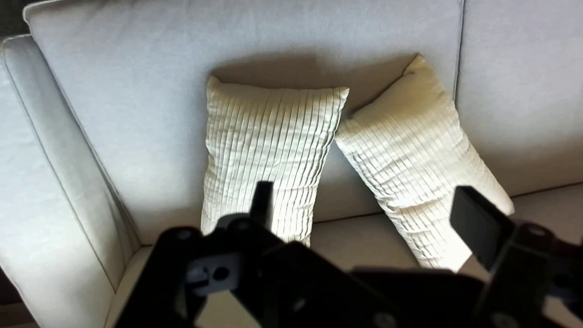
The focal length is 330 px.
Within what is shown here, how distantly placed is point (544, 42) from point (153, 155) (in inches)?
35.90

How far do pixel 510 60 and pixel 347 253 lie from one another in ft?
1.894

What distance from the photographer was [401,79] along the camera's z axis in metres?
0.719

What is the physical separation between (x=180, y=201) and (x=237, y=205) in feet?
0.750

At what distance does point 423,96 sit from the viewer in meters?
0.676

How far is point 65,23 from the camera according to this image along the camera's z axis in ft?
2.176

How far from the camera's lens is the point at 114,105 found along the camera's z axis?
2.374ft

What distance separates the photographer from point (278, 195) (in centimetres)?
68.7

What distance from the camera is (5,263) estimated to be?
730 millimetres

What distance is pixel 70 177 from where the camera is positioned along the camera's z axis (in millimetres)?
726

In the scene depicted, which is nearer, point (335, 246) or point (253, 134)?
point (253, 134)

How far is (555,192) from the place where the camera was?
898 millimetres

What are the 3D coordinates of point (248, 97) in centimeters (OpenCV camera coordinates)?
(-9.0, -13.3, 66.5)

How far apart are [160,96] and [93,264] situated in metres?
0.419

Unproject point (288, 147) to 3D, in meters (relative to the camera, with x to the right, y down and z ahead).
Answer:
(-0.012, -0.033, 0.655)

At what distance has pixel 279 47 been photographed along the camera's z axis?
0.700m

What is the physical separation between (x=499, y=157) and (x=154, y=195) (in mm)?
876

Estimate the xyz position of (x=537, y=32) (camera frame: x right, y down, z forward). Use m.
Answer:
(0.526, -0.286, 0.724)

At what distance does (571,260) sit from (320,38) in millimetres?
657

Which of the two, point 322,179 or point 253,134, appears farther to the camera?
point 322,179

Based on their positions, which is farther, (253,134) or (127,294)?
(127,294)
